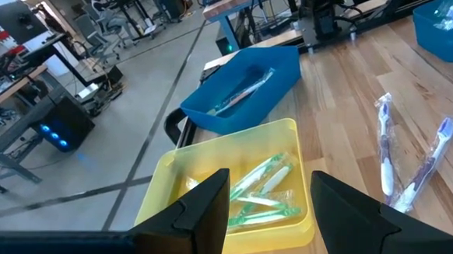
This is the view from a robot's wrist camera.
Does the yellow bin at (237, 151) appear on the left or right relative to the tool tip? Pretty sure it's left.
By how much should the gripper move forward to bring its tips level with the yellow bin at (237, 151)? 32.4 centimetres in the pointing direction.
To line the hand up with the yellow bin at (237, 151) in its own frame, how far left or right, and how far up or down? Go 3.2 centimetres left and 11.5 centimetres down.
